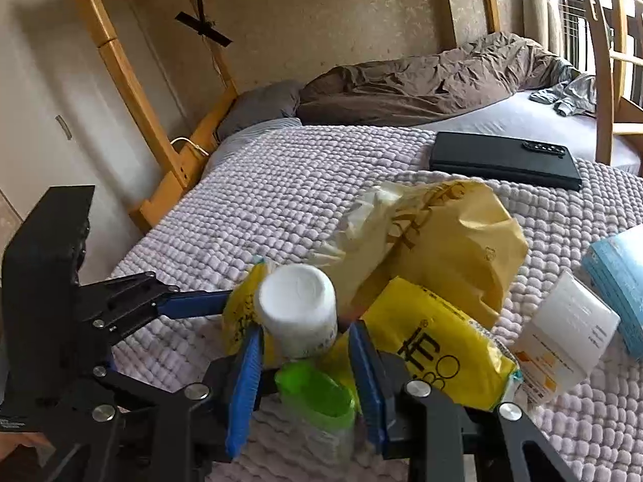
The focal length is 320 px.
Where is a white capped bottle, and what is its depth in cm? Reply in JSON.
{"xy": [297, 309], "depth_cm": 10.7}
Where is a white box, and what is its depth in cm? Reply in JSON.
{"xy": [566, 337], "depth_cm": 9.0}
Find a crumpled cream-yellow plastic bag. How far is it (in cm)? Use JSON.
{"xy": [444, 241], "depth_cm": 13.0}
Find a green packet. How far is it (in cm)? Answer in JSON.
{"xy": [317, 398], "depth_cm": 11.3}
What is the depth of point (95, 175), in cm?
123.0
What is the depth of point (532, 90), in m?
1.25
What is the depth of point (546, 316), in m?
0.10
